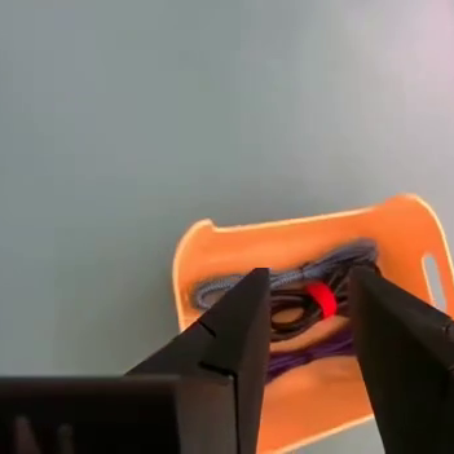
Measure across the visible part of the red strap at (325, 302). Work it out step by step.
Real span: about 2.9 cm
Endpoints: (314, 282), (333, 315)
Apparent span = sqrt((333 - 314)^2 + (315 - 282)^2) = 38 px
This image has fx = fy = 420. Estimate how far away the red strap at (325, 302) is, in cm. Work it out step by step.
Depth = focal length * real span / apparent span = 420 * 2.9 / 38 = 32.1 cm
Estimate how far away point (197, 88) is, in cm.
36.0
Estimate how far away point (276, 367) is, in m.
0.32
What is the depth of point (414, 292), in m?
0.35
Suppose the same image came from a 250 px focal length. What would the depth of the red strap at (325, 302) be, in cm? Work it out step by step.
Depth = focal length * real span / apparent span = 250 * 2.9 / 38 = 19.1 cm
